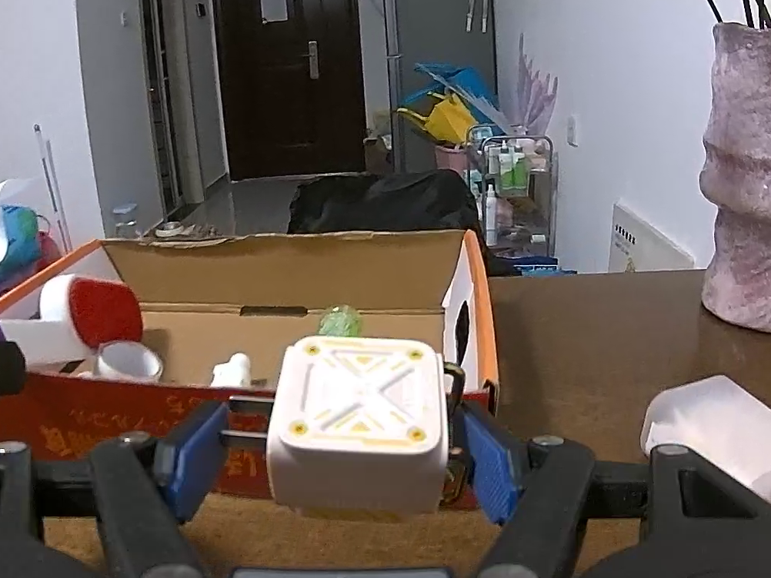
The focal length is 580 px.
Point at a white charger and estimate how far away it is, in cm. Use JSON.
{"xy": [360, 407], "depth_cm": 12.6}
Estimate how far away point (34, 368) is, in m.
0.27
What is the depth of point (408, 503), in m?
0.12
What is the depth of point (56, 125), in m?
2.49
